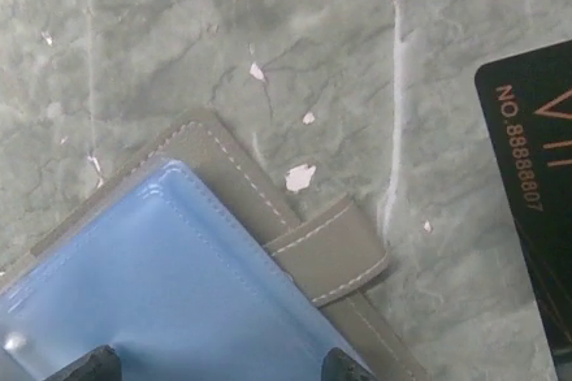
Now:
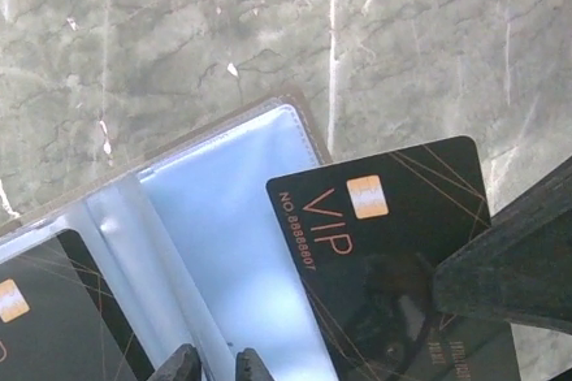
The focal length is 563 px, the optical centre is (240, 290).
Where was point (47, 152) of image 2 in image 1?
[31, 200]
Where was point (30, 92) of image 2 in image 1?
[5, 130]
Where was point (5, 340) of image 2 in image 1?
moved
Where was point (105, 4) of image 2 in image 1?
[87, 8]
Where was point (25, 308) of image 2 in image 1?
moved
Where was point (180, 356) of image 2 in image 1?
moved
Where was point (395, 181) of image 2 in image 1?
moved
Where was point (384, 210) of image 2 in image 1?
moved
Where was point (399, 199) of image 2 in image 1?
moved
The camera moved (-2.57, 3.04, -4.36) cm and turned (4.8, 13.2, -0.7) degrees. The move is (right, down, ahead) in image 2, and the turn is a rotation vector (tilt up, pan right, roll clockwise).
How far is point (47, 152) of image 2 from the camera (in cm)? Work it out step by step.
Match in image 1: (31, 200)
Lens distortion: small
Without the rotation = (31, 200) rotated by (-4.8, -13.2, 0.7) degrees = (-129, 236)
Parallax in x = -129 - 47 = -176 px
Pixels from centre = -129 - 240 = -369 px
Depth = (focal length × move right - pixels from centre × move ahead) / parallax = (563 × (-2.57) - (-369) × (-4.36)) / (-176) = (-1446.91 - 1608.84) / (-176) = -3055.75 / (-176) = 17.4 cm
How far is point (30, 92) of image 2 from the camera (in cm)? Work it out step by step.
Match in image 1: (5, 130)
Lens distortion: small
Without the rotation = (5, 130) rotated by (-4.8, -13.2, 0.7) degrees = (-157, 158)
Parallax in x = -157 - 30 = -187 px
Pixels from centre = -157 - 240 = -397 px
Depth = (focal length × move right - pixels from centre × move ahead) / parallax = (563 × (-2.57) - (-397) × (-4.36)) / (-187) = (-1446.91 - 1730.92) / (-187) = -3177.83 / (-187) = 17.0 cm
